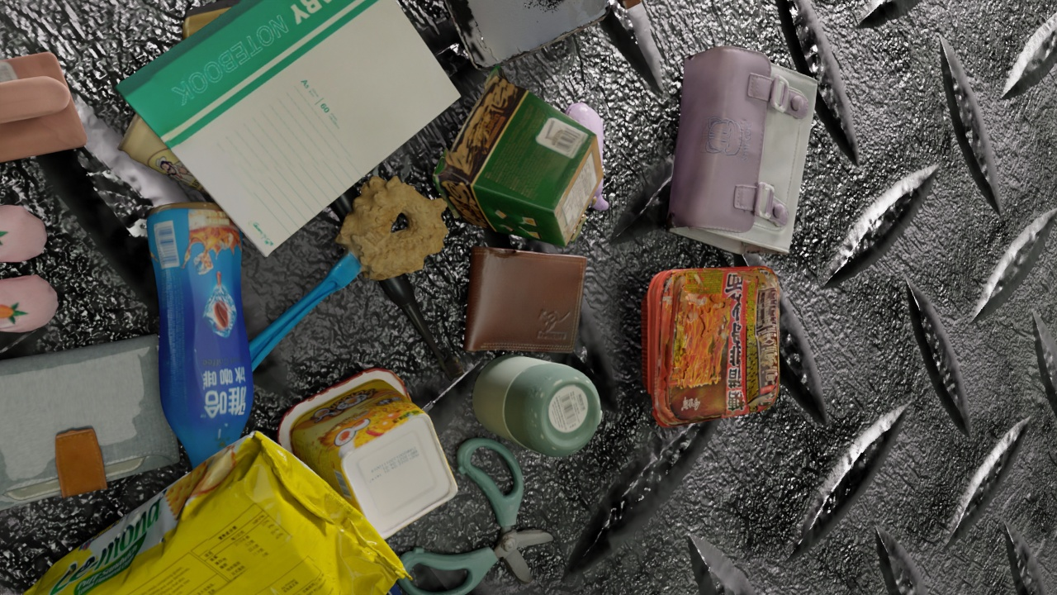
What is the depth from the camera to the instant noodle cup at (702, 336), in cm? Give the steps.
Edges: (710, 268), (710, 419)
Actual size parallel to the image plane ~ 16.5 cm
Size in pixels = 419 - 268 = 151 px
Focal length ~ 760 px
Depth = focal length * actual size / size in pixels = 760 * 16.5 / 151 = 83.0 cm
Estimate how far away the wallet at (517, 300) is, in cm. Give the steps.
Edges: (467, 300), (582, 300)
Actual size parallel to the image plane ~ 11.1 cm
Size in pixels = 582 - 467 = 115 px
Depth = focal length * actual size / size in pixels = 760 * 11.1 / 115 = 73.4 cm
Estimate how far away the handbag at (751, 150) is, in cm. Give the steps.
Edges: (756, 51), (723, 250)
Actual size parallel to the image plane ~ 22.0 cm
Size in pixels = sqrt((756 - 723)**2 + (250 - 51)**2) = 202 px
Depth = focal length * actual size / size in pixels = 760 * 22.0 / 202 = 82.8 cm
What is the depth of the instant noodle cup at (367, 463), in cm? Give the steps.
Edges: (319, 391), (419, 518)
Actual size parallel to the image plane ~ 13.1 cm
Size in pixels = sqrt((419 - 319)**2 + (518 - 391)**2) = 162 px
Depth = focal length * actual size / size in pixels = 760 * 13.1 / 162 = 61.5 cm
